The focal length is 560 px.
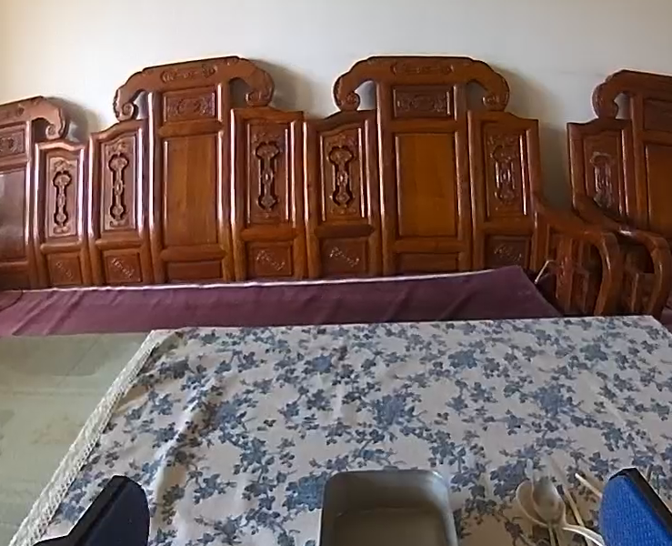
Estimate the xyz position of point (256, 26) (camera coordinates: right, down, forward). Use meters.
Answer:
(-0.254, -0.771, 1.623)

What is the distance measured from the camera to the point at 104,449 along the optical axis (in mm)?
679

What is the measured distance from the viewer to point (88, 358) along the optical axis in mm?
943

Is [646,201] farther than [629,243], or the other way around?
[646,201]

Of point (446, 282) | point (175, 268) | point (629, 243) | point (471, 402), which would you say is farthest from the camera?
point (175, 268)

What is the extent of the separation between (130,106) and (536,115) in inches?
50.89

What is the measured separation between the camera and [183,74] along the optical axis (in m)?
1.64

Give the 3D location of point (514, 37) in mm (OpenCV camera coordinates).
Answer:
(544, -750, 1588)

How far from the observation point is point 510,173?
1618 millimetres

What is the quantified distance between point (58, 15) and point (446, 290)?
158.3 centimetres

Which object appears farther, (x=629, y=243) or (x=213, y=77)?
(x=213, y=77)

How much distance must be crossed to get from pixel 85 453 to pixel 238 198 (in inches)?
43.56

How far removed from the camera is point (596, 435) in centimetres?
65.4

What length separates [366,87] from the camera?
1.64 meters

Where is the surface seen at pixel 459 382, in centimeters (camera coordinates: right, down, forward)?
(18.5, 16.3, 81.1)

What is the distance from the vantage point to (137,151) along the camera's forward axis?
168.5 cm

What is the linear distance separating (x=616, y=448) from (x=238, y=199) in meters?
1.31

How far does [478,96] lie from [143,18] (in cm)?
110.0

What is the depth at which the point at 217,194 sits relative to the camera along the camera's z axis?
66.07 inches

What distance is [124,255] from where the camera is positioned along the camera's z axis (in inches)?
67.16

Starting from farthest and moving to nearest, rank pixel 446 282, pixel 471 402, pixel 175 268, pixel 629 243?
pixel 175 268, pixel 446 282, pixel 629 243, pixel 471 402

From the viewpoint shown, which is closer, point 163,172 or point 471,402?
point 471,402

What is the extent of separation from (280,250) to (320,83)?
1.749 ft
